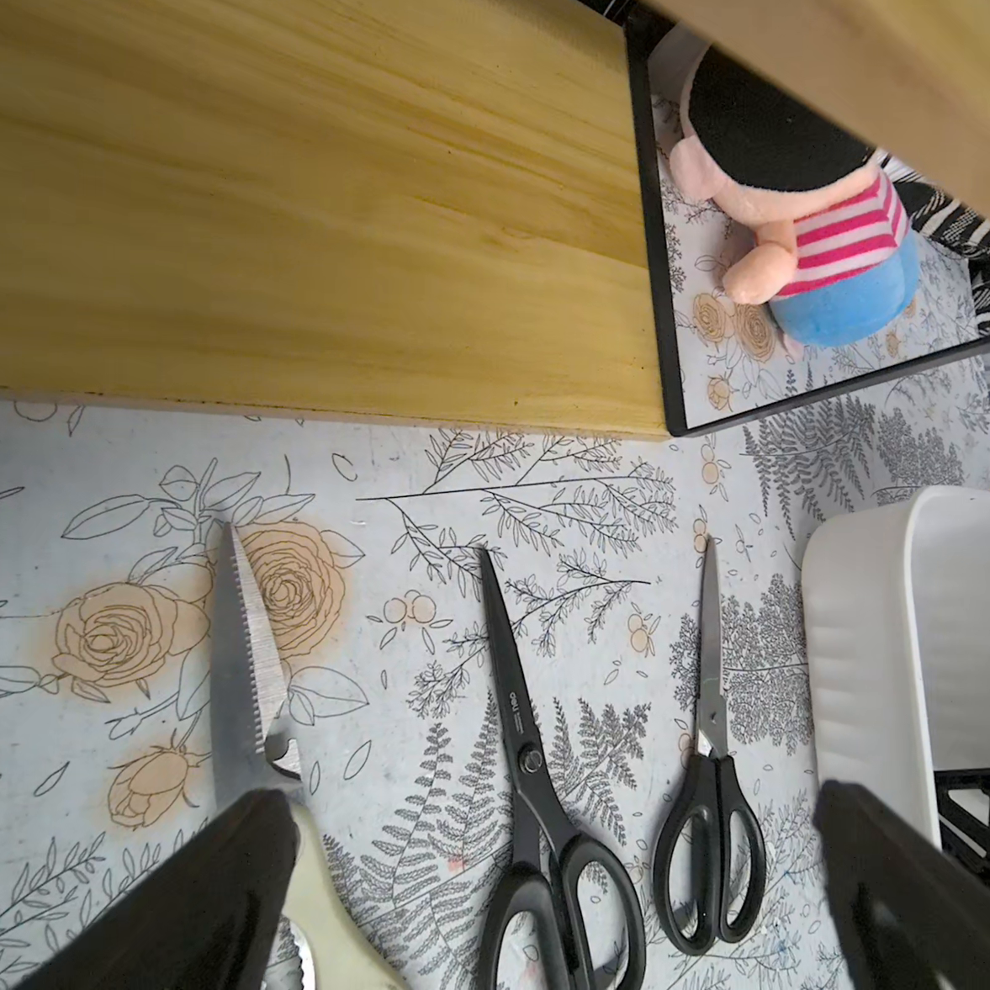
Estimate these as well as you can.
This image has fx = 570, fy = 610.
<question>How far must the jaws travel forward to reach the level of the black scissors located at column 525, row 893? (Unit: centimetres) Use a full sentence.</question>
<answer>Measured along the approach axis, the fingertips are short of the black scissors located at column 525, row 893 by 5.8 cm.</answer>
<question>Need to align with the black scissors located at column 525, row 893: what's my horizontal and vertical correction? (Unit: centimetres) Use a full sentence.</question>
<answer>To aim the arm at the black scissors located at column 525, row 893, jog it 0.6 cm left and 12.5 cm down.</answer>
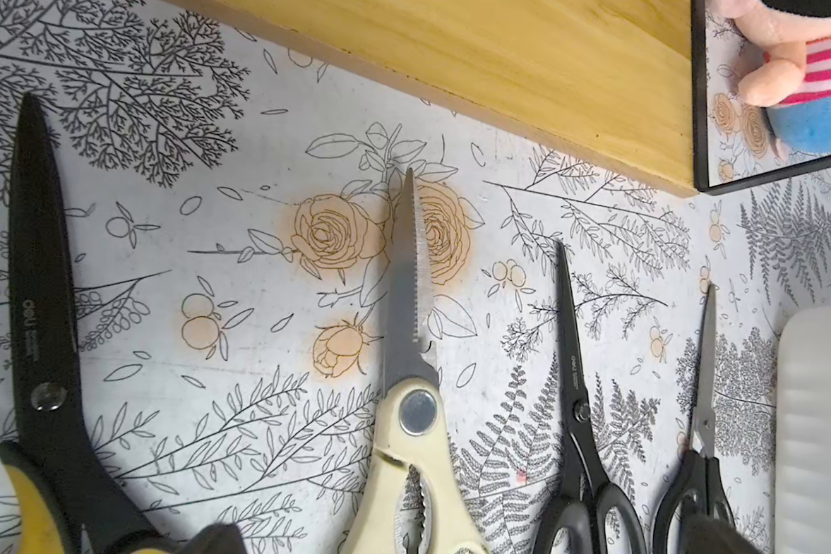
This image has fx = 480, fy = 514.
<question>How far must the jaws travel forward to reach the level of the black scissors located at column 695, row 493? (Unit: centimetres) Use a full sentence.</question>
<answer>Measured along the approach axis, the fingertips are short of the black scissors located at column 695, row 493 by 12.2 cm.</answer>
